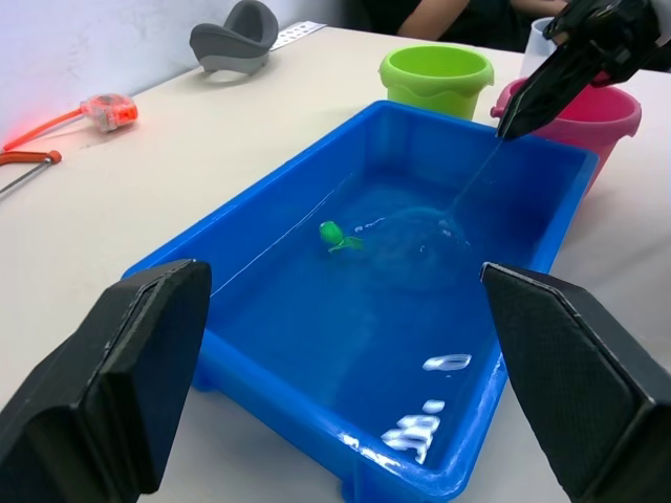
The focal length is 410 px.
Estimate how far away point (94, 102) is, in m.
0.537
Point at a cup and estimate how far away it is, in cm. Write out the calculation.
Pixel: (430, 88)
Endpoints: (382, 63), (483, 88)
Span in the image = √((483 - 382)² + (88 - 63)²) = 104 px
True span ≈ 10.5 cm
Distance from the camera = focal length · true span / span in the image = 410 · 10.5 / 104 = 41.4 cm
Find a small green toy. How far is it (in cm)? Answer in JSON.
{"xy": [331, 235], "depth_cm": 32.2}
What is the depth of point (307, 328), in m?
0.265
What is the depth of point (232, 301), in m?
0.281
